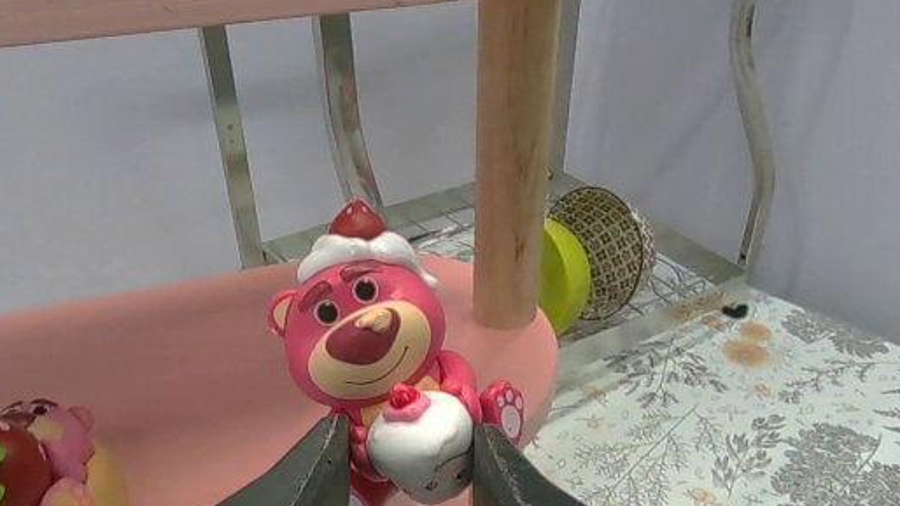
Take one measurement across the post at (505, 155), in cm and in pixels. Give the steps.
True size: about 2.9 cm
Edge pixels: (476, 153), (548, 158)
Size in the image = sqrt((548 - 476)^2 + (158 - 153)^2) = 72 px
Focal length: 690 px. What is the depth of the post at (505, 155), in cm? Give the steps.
Distance = focal length * true size / size in the image = 690 * 2.9 / 72 = 27.8 cm
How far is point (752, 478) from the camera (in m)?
0.492
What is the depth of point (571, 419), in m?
0.552
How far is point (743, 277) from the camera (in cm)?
64.1
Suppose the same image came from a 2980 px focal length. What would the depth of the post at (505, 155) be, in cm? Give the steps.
Distance = focal length * true size / size in the image = 2980 * 2.9 / 72 = 120.0 cm
